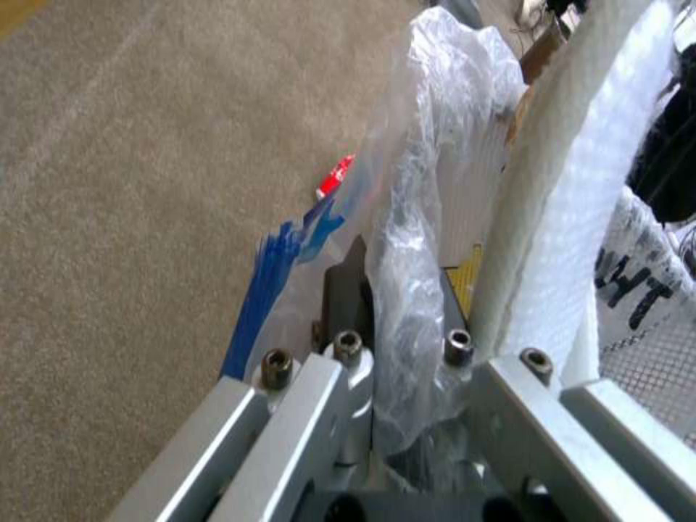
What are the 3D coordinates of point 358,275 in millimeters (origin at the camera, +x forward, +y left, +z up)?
(117, -4, -3)

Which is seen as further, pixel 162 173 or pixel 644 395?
pixel 162 173

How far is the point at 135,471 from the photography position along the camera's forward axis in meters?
0.365

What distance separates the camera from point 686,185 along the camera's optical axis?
1148mm

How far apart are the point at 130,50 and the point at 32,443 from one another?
433 mm

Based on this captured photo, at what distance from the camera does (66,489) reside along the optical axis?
32.8cm

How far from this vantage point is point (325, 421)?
0.262 feet

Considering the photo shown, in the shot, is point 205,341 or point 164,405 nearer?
point 164,405

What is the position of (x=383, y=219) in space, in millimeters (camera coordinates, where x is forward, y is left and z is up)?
(113, -12, 11)

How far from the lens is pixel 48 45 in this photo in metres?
0.472

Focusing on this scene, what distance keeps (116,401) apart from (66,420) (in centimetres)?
4.3

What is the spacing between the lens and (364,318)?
107 mm

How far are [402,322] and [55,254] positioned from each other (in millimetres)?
448

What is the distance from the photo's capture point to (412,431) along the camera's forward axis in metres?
0.097

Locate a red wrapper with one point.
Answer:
(335,175)

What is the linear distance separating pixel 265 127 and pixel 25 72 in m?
0.338

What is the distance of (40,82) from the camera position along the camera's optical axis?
44.9cm

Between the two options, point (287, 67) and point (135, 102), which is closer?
point (135, 102)
